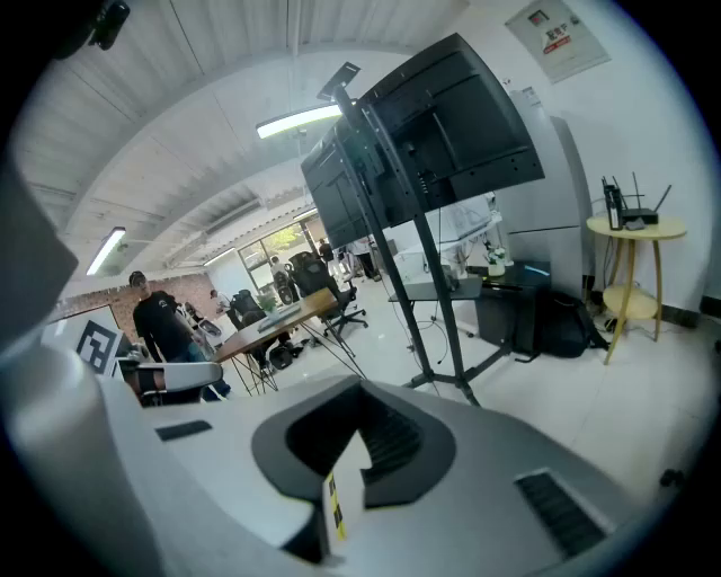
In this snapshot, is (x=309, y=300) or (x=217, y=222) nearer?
(x=309, y=300)

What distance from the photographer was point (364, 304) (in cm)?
279.6

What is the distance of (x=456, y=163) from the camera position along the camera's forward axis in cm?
50.3

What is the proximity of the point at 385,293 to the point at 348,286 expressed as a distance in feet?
3.13

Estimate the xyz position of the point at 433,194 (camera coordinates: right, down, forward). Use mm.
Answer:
(296, -373, 608)

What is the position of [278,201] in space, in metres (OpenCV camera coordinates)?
(-1.889, -1.987, 3.498)

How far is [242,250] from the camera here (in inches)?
161.38

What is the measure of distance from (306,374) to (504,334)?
5.953ft

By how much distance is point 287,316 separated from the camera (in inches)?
43.30

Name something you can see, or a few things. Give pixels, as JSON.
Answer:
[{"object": "person", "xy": [161, 322]}, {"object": "stand", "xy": [434, 294]}, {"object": "table", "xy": [316, 304]}]

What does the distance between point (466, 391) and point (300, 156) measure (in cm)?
337.4

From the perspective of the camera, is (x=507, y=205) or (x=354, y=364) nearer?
(x=507, y=205)

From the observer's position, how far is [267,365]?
1910mm

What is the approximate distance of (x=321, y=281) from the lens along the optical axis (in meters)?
1.83

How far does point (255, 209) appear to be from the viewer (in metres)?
3.01

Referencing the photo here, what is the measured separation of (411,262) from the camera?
118.73 inches

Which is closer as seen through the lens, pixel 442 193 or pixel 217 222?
pixel 442 193

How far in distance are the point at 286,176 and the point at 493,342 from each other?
154.75 inches
